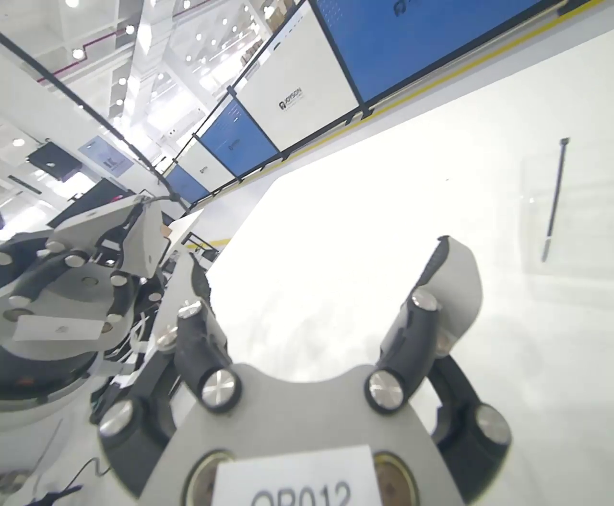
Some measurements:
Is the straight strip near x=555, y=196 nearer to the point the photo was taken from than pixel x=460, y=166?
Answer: yes
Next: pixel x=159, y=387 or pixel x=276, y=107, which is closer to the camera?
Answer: pixel x=159, y=387
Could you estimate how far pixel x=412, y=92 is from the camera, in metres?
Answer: 1.91 meters
